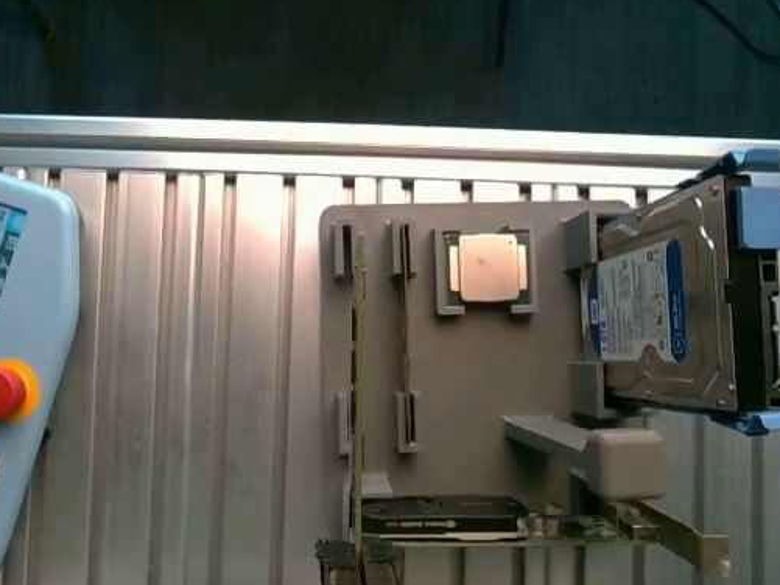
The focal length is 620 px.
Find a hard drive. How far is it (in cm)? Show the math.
Location: (681, 288)
Edges: (683, 189), (683, 408)
Size in pixels = 408 − 189 = 219 px
Real size ≈ 10.3 cm
Depth = focal length × real size ÷ size in pixels = 620 × 10.3 ÷ 219 = 29.2 cm
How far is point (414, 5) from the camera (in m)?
1.286
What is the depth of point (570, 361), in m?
0.400
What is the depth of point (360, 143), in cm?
41.5
